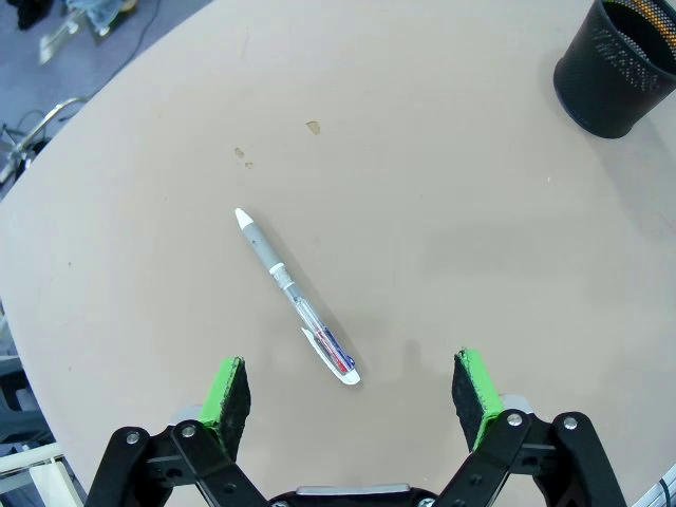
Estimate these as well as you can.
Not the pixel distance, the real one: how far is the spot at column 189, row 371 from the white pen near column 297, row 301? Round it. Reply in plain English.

Roughly 10 centimeters.

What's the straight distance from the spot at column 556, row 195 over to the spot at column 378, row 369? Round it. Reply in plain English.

They're about 17 centimeters apart.

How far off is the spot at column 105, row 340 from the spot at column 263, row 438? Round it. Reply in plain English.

About 15 centimeters.

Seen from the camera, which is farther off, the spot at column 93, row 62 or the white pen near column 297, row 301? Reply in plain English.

The spot at column 93, row 62, it's more distant.

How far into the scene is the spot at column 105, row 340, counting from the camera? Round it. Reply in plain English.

The camera is 27 centimeters from the spot at column 105, row 340.

